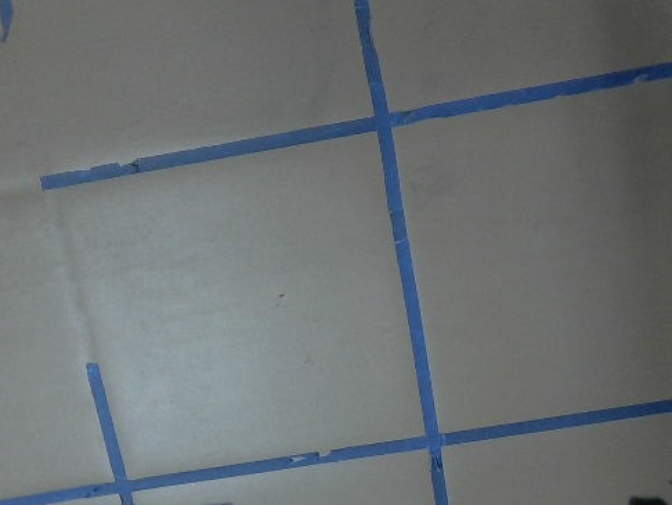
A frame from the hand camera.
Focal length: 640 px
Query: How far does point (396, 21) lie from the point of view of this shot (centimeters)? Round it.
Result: 44
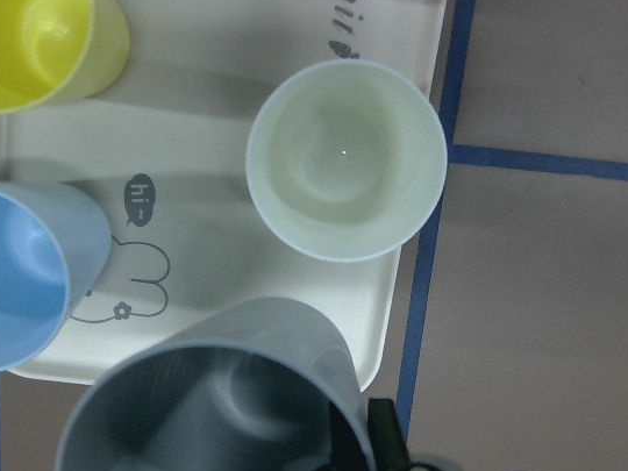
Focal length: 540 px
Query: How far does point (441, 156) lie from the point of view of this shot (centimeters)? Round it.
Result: 20
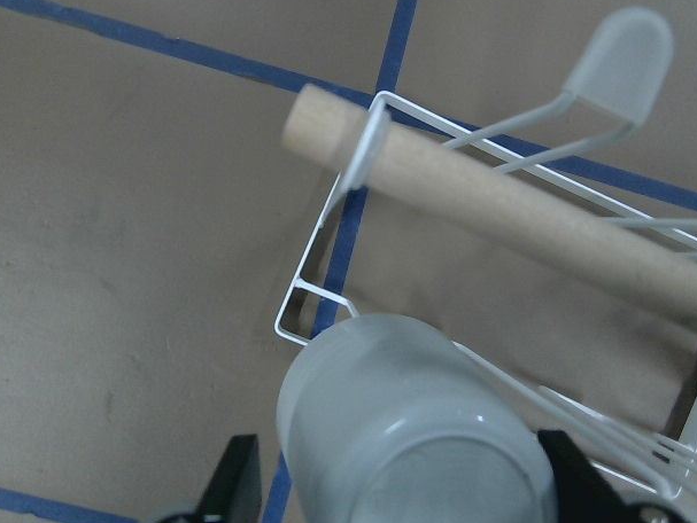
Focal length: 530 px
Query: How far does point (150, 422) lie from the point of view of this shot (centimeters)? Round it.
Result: 27
